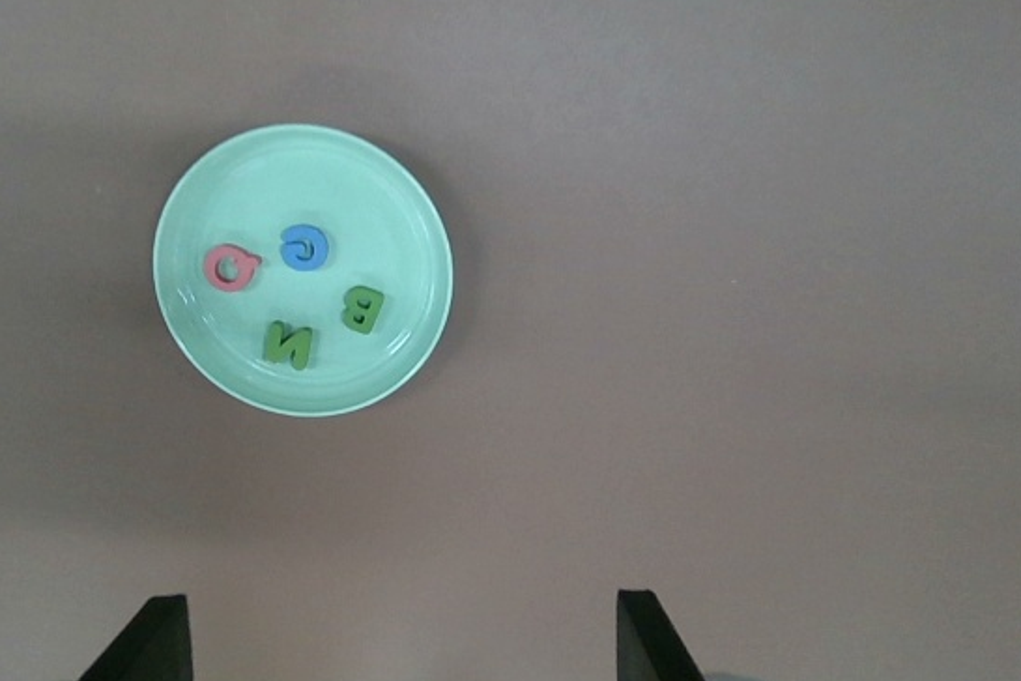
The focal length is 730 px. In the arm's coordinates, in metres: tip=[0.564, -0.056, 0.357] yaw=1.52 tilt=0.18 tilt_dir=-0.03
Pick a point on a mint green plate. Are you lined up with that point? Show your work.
Mint green plate: pixel (270, 180)
Spot straight below the gripper: (427, 278)
Gap right in the image ≈ -0.104 m
Gap up in the image ≈ 0.067 m
Image right, in the arm's axes = (cos(yaw), sin(yaw)) = (cos(1.52), sin(1.52)) = (0.051, 0.999)
Image up, in the arm's axes = (-sin(yaw), cos(yaw)) = (-0.999, 0.051)
Move = gap right * image right + gap up * image up = -0.104 * (0.051, 0.999) + 0.067 * (-0.999, 0.051) = (-0.072, -0.100) m
Target = tip + move = (0.564, -0.056) + (-0.072, -0.100) = (0.492, -0.156) m
Distance to move = sqrt((-0.072)^2 + (-0.100)^2) = 0.123 m
Lined up (within 0.02 m)? 0.123 >= 0.02, so no
